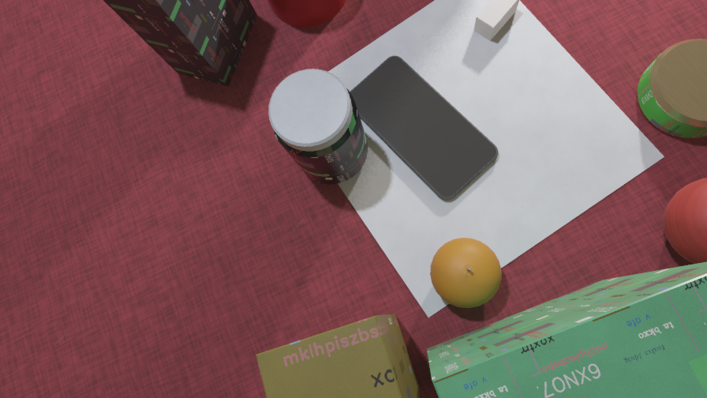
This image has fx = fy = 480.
Compare the point at 689,243 with the phone at pixel 423,128: which one is closer to the camera? Answer: the point at 689,243
Distance of the point at 310,167 from the lens? Answer: 421 mm
Depth ordering question: the jar at pixel 319,125 in front of the block at pixel 495,16 relative to the camera? Answer: yes
I need to know which is nearer the camera, the point at 660,281 or the point at 16,375. Answer: the point at 660,281
How far is the point at 210,299 from me, looking through this camera? Answer: 468 mm
Where along the depth axis is the point at 255,384, counting from the camera? Answer: 444 mm
